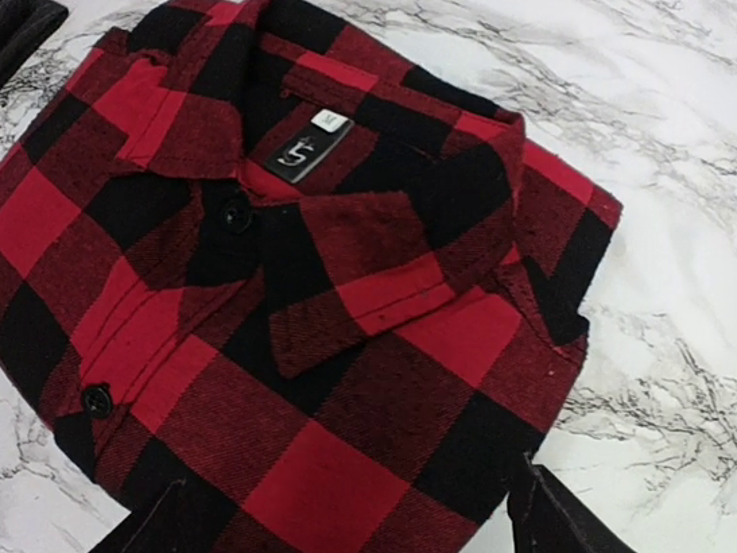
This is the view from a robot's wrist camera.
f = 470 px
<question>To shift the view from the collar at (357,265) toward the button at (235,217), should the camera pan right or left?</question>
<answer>left</answer>
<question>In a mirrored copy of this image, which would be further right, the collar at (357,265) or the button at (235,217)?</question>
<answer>the button</answer>
